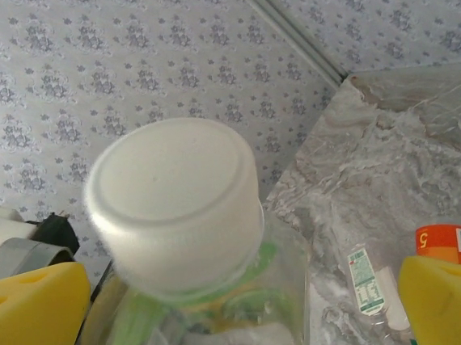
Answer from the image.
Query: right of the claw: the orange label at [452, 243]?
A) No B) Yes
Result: B
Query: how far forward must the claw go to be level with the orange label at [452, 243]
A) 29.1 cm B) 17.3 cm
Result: B
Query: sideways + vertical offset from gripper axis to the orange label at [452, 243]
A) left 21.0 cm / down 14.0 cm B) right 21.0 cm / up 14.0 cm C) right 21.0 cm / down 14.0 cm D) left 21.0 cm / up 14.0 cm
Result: C
